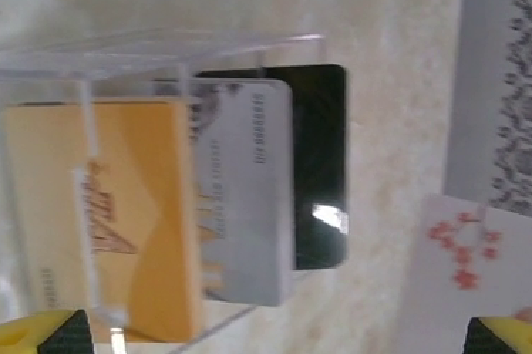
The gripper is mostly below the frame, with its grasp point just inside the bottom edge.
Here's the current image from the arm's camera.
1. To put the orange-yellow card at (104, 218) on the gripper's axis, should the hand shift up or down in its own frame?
down
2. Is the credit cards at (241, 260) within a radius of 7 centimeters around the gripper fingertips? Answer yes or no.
no
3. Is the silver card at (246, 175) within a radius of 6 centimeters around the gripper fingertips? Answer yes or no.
no
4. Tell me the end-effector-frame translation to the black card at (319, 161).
right by 1.6 centimeters / down by 3.3 centimeters / forward by 12.4 centimeters
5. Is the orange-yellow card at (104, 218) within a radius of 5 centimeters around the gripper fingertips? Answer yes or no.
no
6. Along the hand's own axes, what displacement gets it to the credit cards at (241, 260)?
left by 1.4 centimeters / down by 6.0 centimeters / forward by 9.7 centimeters
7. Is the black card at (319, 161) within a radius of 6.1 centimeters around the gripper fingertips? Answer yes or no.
no
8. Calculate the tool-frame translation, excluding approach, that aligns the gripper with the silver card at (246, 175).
left by 1.1 centimeters / down by 2.7 centimeters
